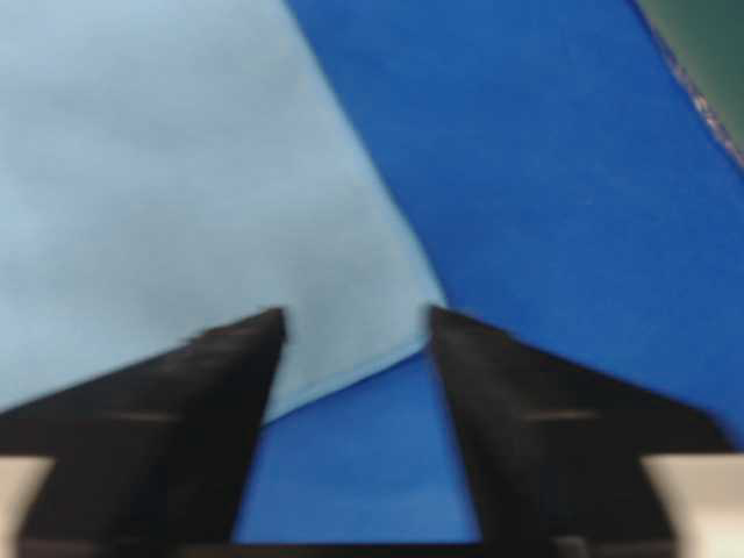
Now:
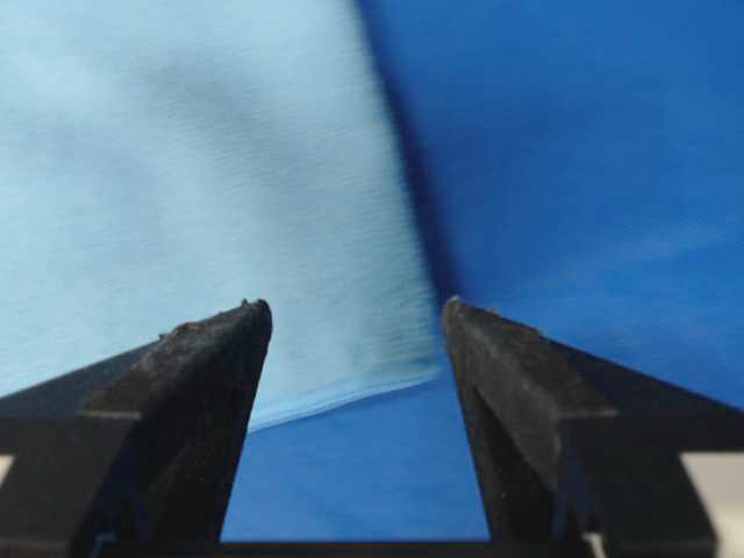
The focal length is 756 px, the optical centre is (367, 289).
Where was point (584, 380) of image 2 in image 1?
on the gripper
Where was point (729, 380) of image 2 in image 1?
[324, 441]
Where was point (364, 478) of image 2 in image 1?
out of view
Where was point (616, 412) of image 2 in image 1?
on the gripper
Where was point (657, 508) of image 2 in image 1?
on the gripper
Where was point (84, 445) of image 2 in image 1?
on the gripper
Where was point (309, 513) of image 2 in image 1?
out of view
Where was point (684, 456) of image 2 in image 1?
on the gripper
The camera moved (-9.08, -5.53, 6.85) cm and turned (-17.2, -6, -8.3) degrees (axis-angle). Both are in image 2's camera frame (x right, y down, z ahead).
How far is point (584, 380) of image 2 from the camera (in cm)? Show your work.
Same point in image 1: it moves with the camera, so can't triangulate
Depth by eye ≈ 9.8 cm
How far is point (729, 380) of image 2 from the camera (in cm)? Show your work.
Same point in image 1: (324, 441)
Lens distortion: small
Without the rotation = (324, 441) rotated by (17.2, 6, 8.3) degrees = (399, 210)
Disparity in x = 399 - 729 = -330 px
Pixels from centre = 399 - 367 = 32 px
Depth = (focal length * move right - pixels from centre * move ahead) / disparity = (756 * (-9.08) - 32 * 6.85) / (-330) = (-6864.48 - 219.2) / (-330) = -7083.68 / (-330) = 21.5 cm
